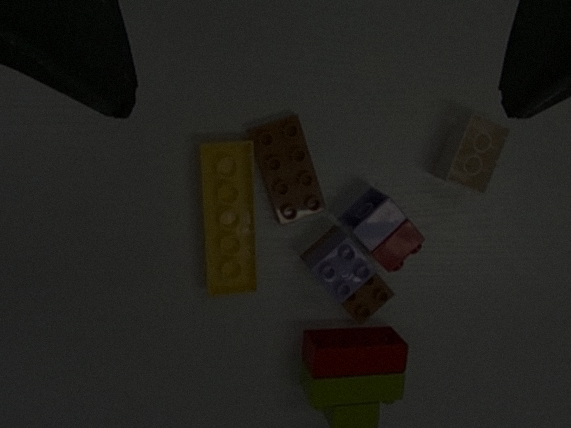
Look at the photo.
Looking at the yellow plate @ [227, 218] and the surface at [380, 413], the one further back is the surface at [380, 413].
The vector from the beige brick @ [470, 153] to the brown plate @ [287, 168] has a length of 118 mm.
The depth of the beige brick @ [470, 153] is 386 mm.
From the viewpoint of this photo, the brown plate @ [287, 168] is 375 mm away.
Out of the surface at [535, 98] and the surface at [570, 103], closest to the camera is the surface at [535, 98].
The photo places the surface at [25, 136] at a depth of 348 mm.
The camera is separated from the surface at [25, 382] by 381 mm.
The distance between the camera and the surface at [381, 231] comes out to 373 mm.
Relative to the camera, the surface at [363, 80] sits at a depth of 380 mm.
